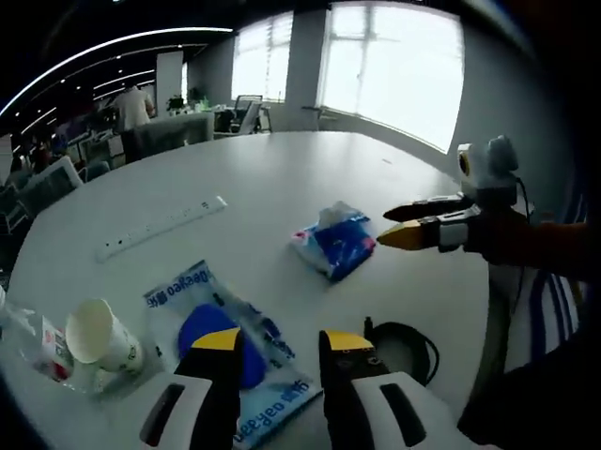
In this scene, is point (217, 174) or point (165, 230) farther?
point (217, 174)

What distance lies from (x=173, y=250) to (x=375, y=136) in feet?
7.762

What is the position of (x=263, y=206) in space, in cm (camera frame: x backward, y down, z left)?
(-40.4, -6.5, 5.7)

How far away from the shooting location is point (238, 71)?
3.022 meters

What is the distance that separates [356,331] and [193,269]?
23.0 cm

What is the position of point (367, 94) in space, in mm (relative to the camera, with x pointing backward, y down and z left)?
(-1797, -1728, -918)

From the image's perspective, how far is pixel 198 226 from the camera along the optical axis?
34.7 cm

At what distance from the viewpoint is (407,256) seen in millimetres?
326

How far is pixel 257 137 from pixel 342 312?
0.844 m

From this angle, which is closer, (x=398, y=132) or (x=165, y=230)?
(x=165, y=230)

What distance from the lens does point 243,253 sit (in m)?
0.307

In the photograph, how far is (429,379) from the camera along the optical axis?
162 millimetres

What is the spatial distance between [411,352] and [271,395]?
0.183 m

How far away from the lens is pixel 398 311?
24.2cm

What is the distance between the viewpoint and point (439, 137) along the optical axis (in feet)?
4.578

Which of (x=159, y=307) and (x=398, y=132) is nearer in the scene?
(x=159, y=307)

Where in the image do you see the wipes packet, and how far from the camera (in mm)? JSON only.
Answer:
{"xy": [203, 324], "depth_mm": 201}

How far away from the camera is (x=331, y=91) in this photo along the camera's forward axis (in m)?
2.143
